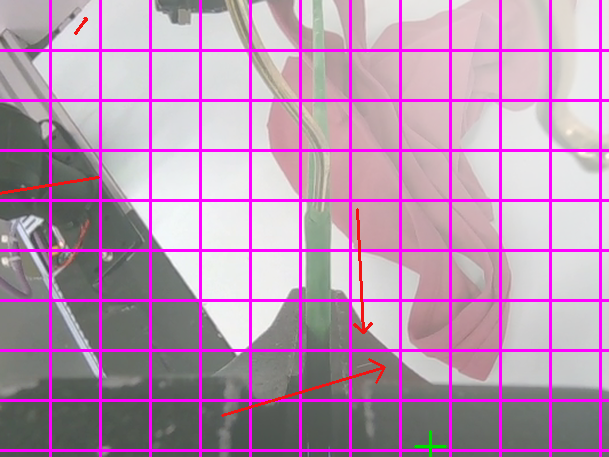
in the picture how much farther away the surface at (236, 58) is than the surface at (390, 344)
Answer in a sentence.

The additional distance from the camera to the surface at (236, 58), beyond the surface at (390, 344), is 0.135 m.

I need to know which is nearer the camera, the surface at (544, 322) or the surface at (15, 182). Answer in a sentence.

The surface at (544, 322) and the surface at (15, 182) differ in depth, and the closer of them is the surface at (544, 322).

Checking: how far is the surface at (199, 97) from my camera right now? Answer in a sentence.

Seen from the camera, the surface at (199, 97) lies at a depth of 0.502 m.

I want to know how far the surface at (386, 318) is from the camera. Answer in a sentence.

Along the camera's viewing axis, the surface at (386, 318) is 0.372 m out.

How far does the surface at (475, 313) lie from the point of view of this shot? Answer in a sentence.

In camera coordinates, the surface at (475, 313) has a depth of 0.323 m.

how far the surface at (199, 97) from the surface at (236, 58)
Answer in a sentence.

The segment joining the surface at (199, 97) and the surface at (236, 58) has a length of 0.058 m.

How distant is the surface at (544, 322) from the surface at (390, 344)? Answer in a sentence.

From the surface at (390, 344) to the surface at (544, 322) it is 0.120 m.

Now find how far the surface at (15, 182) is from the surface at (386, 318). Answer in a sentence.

As the crow flies, the surface at (386, 318) to the surface at (15, 182) is 0.337 m.

